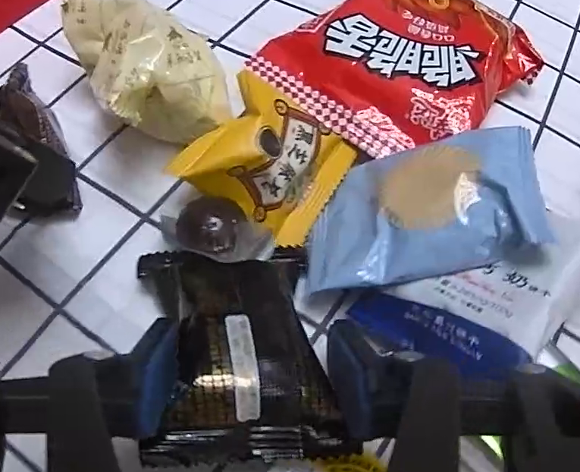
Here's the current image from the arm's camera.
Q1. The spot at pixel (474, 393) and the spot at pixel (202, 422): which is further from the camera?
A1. spot at pixel (202, 422)

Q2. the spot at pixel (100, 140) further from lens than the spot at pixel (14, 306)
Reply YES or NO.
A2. YES.

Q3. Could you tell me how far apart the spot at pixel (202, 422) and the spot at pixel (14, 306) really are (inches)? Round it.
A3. 4

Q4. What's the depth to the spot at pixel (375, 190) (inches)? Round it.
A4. 8

